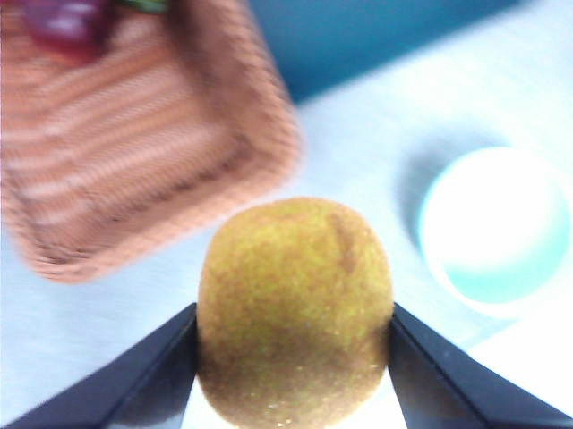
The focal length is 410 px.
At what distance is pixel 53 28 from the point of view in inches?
10.33

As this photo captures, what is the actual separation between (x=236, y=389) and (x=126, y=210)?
25.2cm

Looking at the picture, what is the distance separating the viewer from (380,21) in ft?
1.124

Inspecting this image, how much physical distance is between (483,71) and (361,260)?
0.323 metres

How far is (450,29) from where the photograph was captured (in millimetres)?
349

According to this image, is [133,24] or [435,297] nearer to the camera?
[133,24]

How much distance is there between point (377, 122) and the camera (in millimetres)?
346

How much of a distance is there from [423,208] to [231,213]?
170mm

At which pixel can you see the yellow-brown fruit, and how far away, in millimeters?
(295, 309), 95 millimeters

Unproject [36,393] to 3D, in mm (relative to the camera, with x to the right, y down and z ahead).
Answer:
(-203, 141, 321)

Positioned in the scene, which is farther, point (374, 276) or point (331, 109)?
point (331, 109)

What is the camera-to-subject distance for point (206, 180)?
0.318 meters

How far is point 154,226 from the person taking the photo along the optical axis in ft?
0.884

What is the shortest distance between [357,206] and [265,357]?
0.850ft

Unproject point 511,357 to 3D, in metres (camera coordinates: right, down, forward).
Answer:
(0.192, 0.125, 0.360)

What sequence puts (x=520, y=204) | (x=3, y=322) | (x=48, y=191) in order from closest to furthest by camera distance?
(x=48, y=191) < (x=3, y=322) < (x=520, y=204)

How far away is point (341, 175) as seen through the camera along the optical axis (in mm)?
343

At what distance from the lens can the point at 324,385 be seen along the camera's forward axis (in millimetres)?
98
